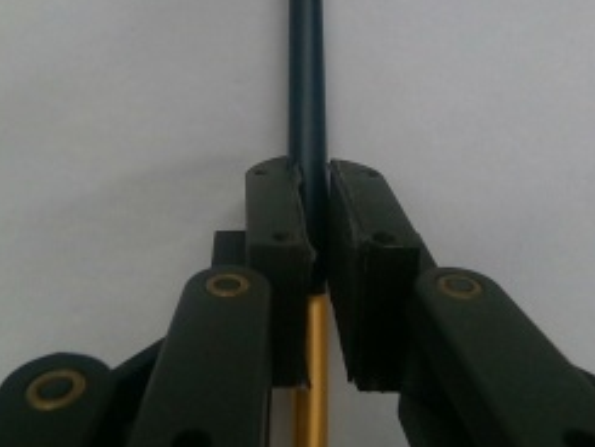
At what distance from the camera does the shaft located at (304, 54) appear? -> 111 mm
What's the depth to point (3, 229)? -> 108 mm
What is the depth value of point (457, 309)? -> 70 mm
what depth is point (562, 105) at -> 117 mm
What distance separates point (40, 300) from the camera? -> 108 mm
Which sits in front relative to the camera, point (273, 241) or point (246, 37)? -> point (273, 241)
